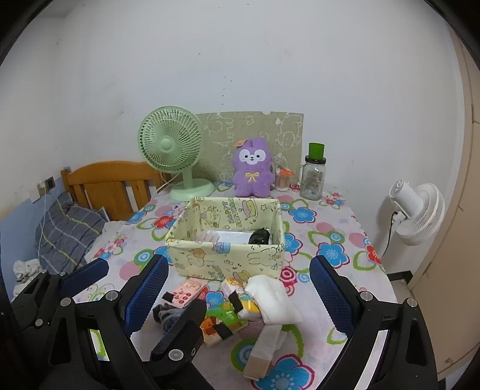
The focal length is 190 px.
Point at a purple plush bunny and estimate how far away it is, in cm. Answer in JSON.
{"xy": [254, 178], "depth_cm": 60.9}
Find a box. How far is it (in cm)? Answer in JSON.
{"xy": [205, 260], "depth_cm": 29.9}
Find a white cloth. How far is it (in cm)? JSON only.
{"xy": [269, 293], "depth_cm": 24.2}
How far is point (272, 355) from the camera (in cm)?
19.1
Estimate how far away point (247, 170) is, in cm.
61.5
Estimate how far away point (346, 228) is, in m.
0.450
